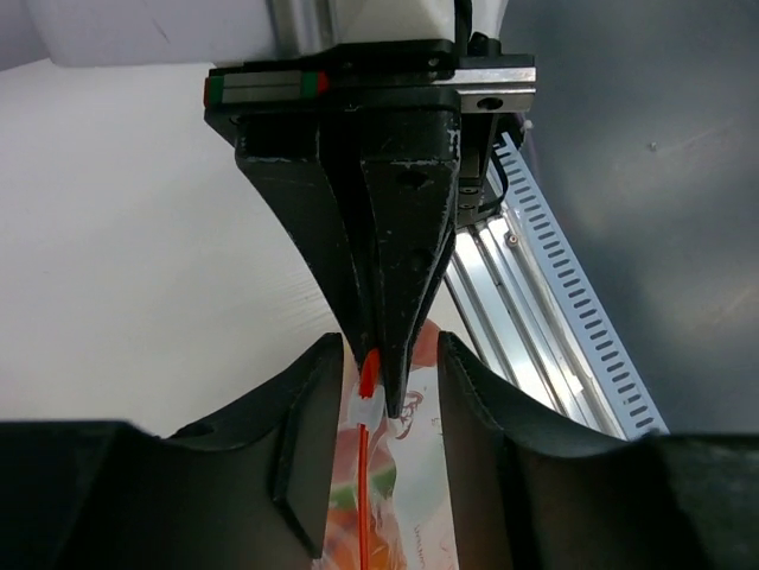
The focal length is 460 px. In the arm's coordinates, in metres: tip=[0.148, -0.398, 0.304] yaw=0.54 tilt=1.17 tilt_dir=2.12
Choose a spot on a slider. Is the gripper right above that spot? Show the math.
Slider: pixel (370, 409)
Going straight down, the gripper lands at: (389, 350)
Offset right in the picture: about -0.007 m
Offset up in the picture: about -0.019 m
Picture right, in the arm's axes = (cos(yaw), sin(yaw)) = (cos(0.54), sin(0.54)) = (0.858, 0.514)
Picture up, in the arm's axes = (-sin(yaw), cos(yaw)) = (-0.514, 0.858)
Move = offset right * picture right + offset up * picture up = -0.007 * (0.858, 0.514) + (-0.019) * (-0.514, 0.858) = (0.004, -0.020) m
New position = tip + move = (0.148, -0.398) + (0.004, -0.020) = (0.152, -0.418) m
Distance to move = sqrt(0.004^2 + (-0.020)^2) = 0.02040 m
Lined up (within 0.02 m)? 0.02040 >= 0.02, so no
